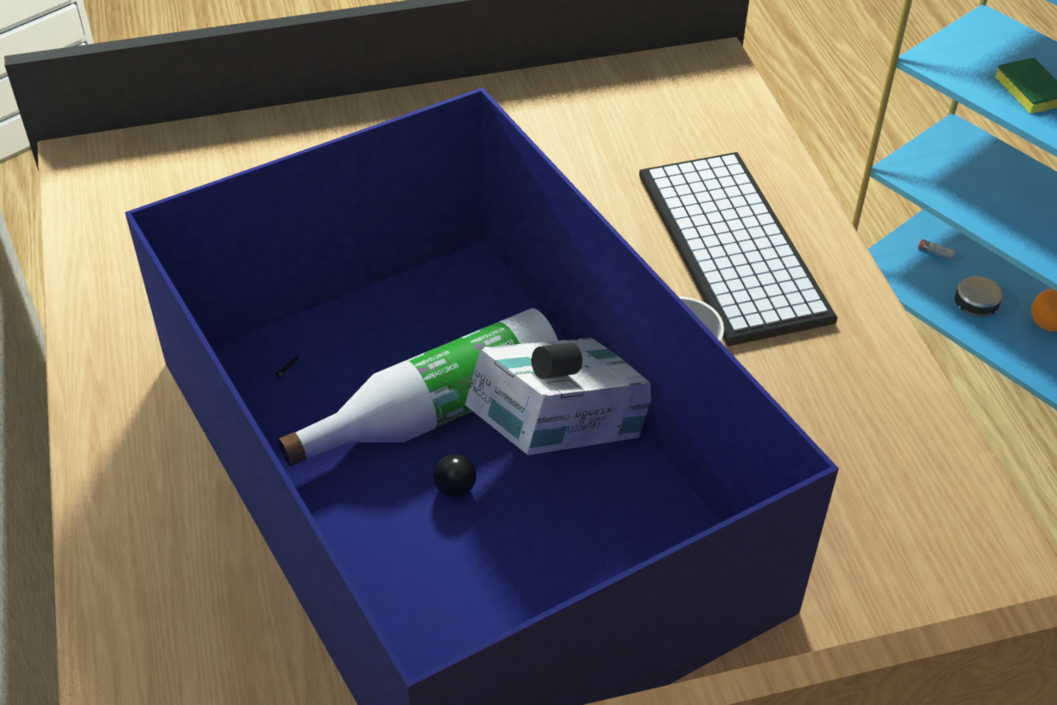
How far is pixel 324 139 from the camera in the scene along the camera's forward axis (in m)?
1.803

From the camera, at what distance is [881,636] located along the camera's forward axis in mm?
825

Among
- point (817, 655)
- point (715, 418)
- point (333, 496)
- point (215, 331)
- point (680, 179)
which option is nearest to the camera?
point (817, 655)

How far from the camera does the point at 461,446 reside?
4.790ft

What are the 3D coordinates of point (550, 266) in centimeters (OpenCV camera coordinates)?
(2.4, -9.3, 152.8)

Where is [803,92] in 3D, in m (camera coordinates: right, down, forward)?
(0.628, -0.592, 3.223)

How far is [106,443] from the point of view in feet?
4.799

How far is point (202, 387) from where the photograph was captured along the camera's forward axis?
136.1 cm

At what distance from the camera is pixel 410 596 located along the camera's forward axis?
1.336 meters

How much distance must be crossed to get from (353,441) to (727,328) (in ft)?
1.427

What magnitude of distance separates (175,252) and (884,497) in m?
0.759

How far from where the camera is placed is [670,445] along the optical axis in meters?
1.430

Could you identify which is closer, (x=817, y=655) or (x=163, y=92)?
(x=817, y=655)

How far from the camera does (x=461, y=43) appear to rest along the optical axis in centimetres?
185.4

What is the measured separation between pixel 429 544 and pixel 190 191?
421 mm

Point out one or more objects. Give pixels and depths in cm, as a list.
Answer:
- cylinder (556,360): 134.2 cm
- box (559,401): 133.8 cm

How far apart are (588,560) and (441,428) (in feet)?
0.728

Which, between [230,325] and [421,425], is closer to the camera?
[421,425]
